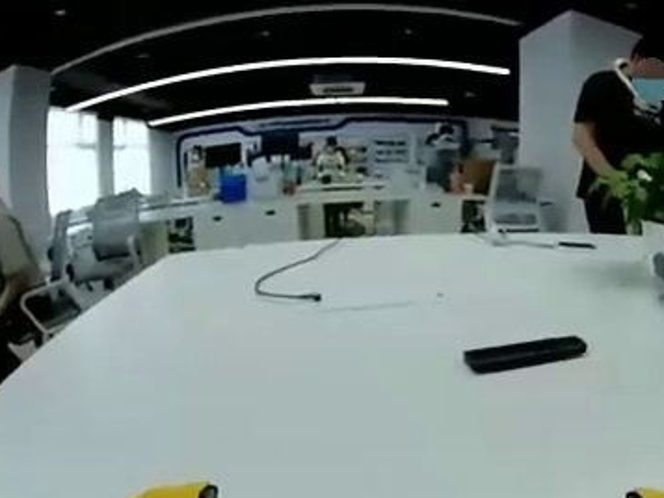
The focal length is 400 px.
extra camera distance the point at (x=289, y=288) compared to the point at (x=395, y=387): 34.1 cm
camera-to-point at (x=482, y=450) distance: 25.2 cm
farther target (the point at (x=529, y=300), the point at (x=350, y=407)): the point at (x=529, y=300)
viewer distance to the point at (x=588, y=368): 33.7 cm
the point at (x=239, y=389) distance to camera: 37.8 cm
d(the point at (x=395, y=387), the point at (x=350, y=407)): 5.3 cm
